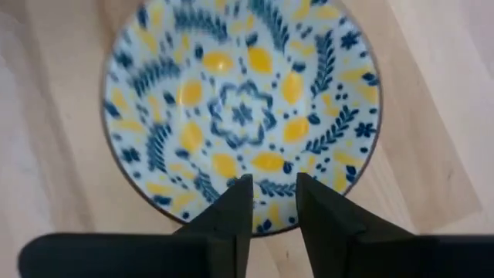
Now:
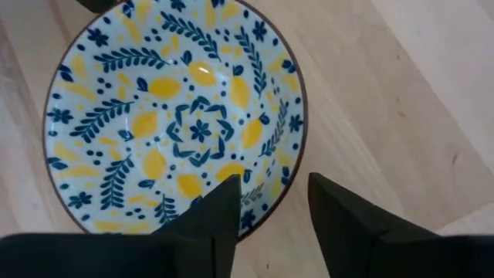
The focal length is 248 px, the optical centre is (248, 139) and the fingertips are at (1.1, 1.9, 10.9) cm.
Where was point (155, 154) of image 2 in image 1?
[192, 126]
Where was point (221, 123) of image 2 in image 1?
[264, 112]
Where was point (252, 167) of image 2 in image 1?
[294, 160]
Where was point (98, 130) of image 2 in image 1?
[148, 87]
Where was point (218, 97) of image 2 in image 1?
[268, 87]
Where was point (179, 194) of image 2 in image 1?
[213, 171]
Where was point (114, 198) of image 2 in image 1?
[157, 161]
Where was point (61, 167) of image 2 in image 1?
[115, 115]
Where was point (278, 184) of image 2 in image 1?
[342, 180]
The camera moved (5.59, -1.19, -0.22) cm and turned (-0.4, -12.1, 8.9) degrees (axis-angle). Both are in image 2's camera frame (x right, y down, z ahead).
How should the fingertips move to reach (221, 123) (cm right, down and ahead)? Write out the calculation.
Same point in image 1: (264, 112)
Lens distortion: small
Without the rotation = (264, 112) rotated by (0.4, 12.1, -8.9) degrees = (313, 103)
Shift in x = 313 - 221 = 92 px
Pixels from centre = 313 - 248 = 65 px
Depth = (focal length * move right - pixels from centre * move ahead) / shift = (248 * 5.59 - 65 * (-0.22)) / 92 = (1386.32 - (-14.3)) / 92 = 1400.62 / 92 = 15.2 cm
Right of the camera = (x - centre x) * depth / focal length = (221 - 248) * 15.2 / 248 = -1.7 cm
Down from the camera = (y - centre y) * depth / focal length = (123 - 139) * 15.2 / 248 = -1.0 cm
From the fingertips = (right, down, depth) - fingertips = (-1.7, -1.0, 15.2) - (1.1, 1.9, 10.9) = (-2.8, -2.9, 4.3) cm
Between the fingers? no
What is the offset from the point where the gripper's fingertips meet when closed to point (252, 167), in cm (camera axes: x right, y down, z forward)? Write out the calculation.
Same point in image 1: (294, 160)
Lens distortion: small
Without the rotation = (294, 160) rotated by (0.4, 12.1, -8.9) degrees = (354, 147)
Shift in x = 354 - 252 = 102 px
Pixels from centre = 354 - 248 = 106 px
Depth = (focal length * move right - pixels from centre * move ahead) / shift = (248 * 5.59 - 106 * (-0.22)) / 102 = (1386.32 - (-23.32)) / 102 = 1409.64 / 102 = 13.8 cm
Right of the camera = (x - centre x) * depth / focal length = (252 - 248) * 13.8 / 248 = 0.2 cm
Down from the camera = (y - centre y) * depth / focal length = (167 - 139) * 13.8 / 248 = 1.6 cm
From the fingertips = (right, down, depth) - fingertips = (0.2, 1.6, 13.8) - (1.1, 1.9, 10.9) = (-0.9, -0.3, 2.9) cm
Between the fingers? no
